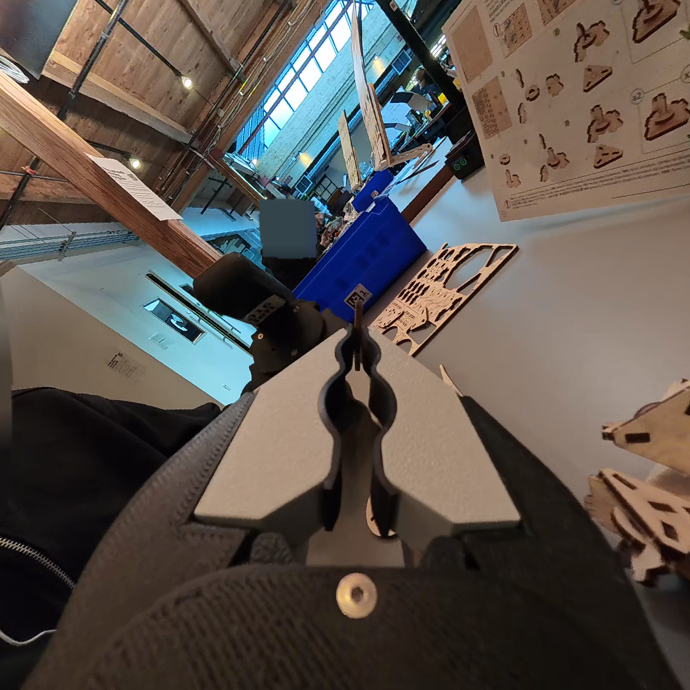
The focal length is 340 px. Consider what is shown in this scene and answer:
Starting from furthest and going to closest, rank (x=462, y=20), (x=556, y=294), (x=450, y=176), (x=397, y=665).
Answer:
(x=450, y=176) > (x=462, y=20) > (x=556, y=294) > (x=397, y=665)

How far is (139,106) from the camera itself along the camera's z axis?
4.149 m

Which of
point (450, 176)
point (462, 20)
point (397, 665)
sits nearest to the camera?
point (397, 665)

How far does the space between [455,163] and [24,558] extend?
0.781m

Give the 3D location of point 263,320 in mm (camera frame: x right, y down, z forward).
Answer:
(-72, -21, 311)

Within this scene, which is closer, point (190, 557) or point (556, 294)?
point (190, 557)

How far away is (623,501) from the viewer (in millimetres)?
93

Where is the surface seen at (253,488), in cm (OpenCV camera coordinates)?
(-1.8, 2.9, 6.9)

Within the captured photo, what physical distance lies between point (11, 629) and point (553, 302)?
407mm

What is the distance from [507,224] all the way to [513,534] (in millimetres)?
376

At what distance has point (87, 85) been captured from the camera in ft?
10.903

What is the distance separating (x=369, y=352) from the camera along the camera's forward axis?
120 millimetres

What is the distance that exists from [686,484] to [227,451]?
0.141 metres

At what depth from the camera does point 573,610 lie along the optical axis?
48mm

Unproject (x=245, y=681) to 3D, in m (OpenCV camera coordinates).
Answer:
(-0.012, 0.041, 0.041)

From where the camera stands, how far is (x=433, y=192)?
81.1 cm

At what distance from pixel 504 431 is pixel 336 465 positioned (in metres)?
0.043

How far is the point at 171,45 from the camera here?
4179 millimetres

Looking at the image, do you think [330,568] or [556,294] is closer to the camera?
[330,568]

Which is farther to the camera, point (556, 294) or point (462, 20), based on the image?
point (462, 20)

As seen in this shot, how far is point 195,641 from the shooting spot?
0.044 meters

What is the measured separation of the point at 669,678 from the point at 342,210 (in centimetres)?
287.1

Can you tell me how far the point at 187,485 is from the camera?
7.0 cm
